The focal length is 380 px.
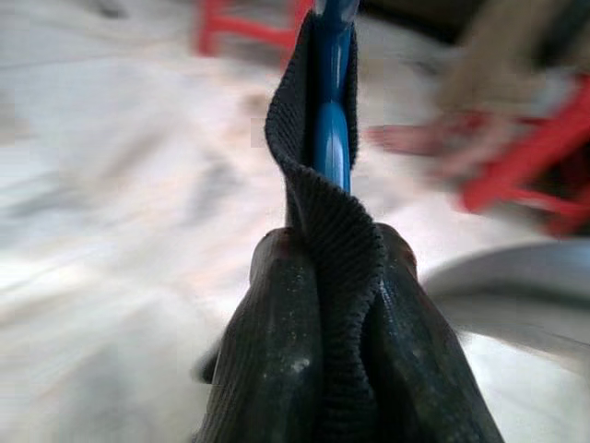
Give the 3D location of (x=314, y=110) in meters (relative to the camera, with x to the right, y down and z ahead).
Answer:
(0.004, -0.031, 0.104)

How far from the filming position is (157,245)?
79.7 cm

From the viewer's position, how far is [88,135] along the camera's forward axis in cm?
86.6

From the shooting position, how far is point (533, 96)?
33.72 inches

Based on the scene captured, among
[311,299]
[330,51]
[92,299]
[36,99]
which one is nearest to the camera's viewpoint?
[311,299]

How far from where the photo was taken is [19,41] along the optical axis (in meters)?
0.936

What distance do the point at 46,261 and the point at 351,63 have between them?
84.4cm

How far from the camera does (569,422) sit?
32.87 inches

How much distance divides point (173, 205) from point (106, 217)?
142 mm

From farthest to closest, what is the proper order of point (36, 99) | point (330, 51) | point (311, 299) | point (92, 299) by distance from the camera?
point (36, 99), point (92, 299), point (330, 51), point (311, 299)

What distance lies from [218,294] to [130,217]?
0.847 ft

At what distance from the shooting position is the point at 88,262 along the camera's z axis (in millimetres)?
761

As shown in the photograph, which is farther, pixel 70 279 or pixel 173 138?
pixel 173 138

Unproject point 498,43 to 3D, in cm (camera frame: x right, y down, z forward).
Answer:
(43.8, -39.3, 82.4)

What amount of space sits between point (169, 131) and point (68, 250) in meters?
0.360

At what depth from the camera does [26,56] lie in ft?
3.018

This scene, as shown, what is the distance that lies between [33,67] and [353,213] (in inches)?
45.03

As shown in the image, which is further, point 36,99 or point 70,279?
point 36,99

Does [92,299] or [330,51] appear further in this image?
[92,299]

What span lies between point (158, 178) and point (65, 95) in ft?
1.051

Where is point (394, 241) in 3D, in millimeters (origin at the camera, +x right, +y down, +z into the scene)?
(18, 4, 73)

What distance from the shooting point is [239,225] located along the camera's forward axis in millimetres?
862

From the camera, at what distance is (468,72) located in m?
0.916
